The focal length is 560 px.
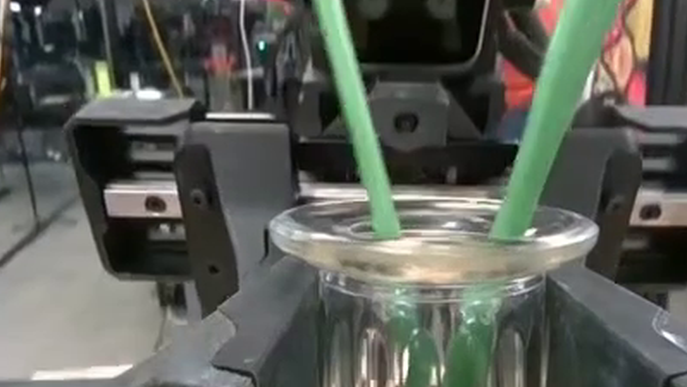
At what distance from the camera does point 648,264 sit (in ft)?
0.500

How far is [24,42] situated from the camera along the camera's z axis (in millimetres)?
4124

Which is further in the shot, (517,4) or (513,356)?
(517,4)

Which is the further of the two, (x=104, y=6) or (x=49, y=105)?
(x=104, y=6)

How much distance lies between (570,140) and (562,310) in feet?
0.193

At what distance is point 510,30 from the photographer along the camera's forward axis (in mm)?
154

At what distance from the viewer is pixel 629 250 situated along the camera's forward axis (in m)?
0.150

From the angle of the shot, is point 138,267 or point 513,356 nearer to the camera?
point 513,356

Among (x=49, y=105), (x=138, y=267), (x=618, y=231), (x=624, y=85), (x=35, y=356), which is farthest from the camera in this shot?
(x=49, y=105)

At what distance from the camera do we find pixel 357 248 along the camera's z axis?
8.1 centimetres

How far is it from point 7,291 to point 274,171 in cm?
315.4

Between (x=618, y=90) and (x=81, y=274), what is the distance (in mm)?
3053

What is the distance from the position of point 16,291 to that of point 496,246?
319.4 cm

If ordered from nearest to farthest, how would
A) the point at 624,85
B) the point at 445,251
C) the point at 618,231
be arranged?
1. the point at 445,251
2. the point at 618,231
3. the point at 624,85

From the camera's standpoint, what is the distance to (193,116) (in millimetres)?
153

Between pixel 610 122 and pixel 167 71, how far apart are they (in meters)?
4.696

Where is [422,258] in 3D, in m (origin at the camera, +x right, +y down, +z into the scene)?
(0.011, 0.009, 0.079)

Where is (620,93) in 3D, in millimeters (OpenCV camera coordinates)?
(1531, -551, 2972)

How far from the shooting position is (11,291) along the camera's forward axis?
2801 mm

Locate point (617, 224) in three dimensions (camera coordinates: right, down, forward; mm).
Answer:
(65, 7, 129)

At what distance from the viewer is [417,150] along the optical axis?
0.152 meters

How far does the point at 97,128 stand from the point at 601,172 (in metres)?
0.127

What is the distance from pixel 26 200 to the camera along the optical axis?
4103mm
